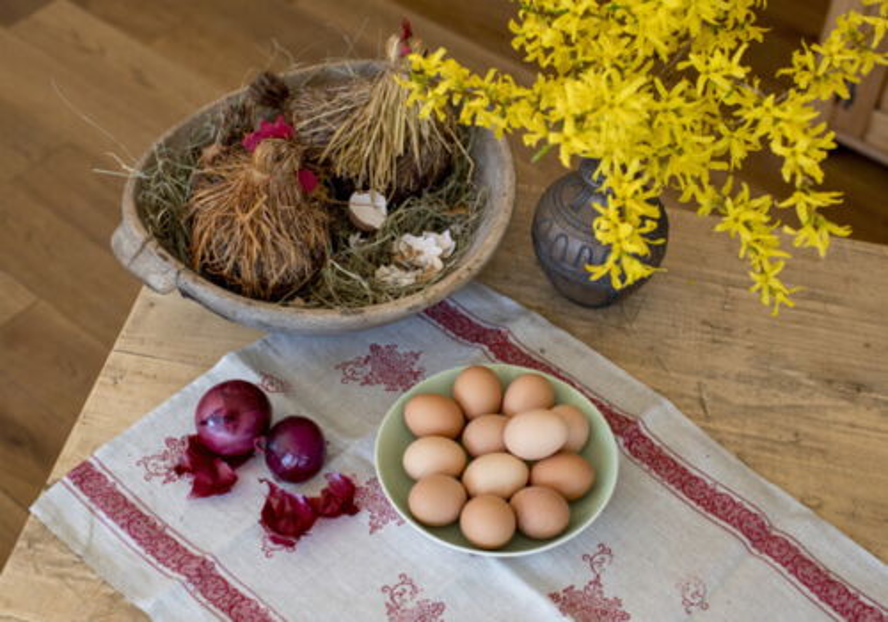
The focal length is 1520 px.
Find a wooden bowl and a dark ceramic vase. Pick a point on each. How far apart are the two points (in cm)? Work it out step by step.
Wooden bowl: at (297, 317), depth ≈ 141.0 cm
Dark ceramic vase: at (579, 239), depth ≈ 147.6 cm
Difference in the image plane ≈ 27.8 cm
Depth difference = 147.6 - 141.0 = 6.6 cm
Total distance = √(difference in the image plane² + depth difference²) = √(27.8² + 6.6²) = 28.6 cm
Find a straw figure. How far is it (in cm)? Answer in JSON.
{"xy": [377, 128], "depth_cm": 155.3}
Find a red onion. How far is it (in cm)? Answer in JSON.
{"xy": [233, 418], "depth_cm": 138.8}
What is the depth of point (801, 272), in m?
1.605
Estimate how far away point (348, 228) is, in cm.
156.9
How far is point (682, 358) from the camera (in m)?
1.523
